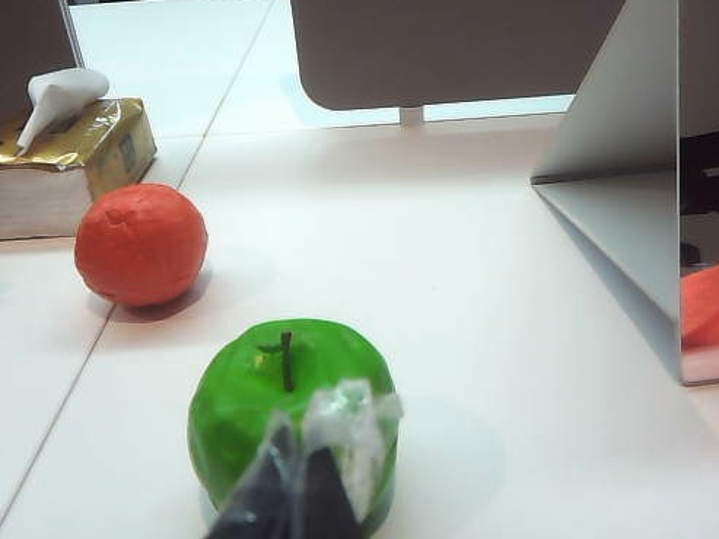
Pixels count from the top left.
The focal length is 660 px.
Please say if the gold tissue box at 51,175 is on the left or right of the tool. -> left
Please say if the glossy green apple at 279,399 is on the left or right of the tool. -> left
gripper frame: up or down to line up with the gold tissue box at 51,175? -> down
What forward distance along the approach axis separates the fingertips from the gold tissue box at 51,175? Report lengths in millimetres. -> about 344 millimetres
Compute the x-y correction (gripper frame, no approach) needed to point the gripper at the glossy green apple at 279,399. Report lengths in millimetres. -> left by 21 millimetres, down by 101 millimetres
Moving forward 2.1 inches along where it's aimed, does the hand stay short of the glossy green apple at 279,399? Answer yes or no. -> yes
